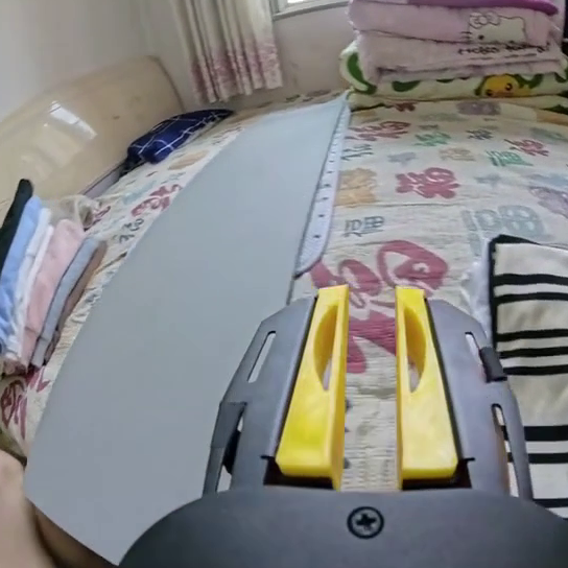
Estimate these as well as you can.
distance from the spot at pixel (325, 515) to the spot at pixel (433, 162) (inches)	35.5
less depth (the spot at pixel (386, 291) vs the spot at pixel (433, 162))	spot at pixel (386, 291)
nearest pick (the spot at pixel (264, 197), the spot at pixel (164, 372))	spot at pixel (164, 372)
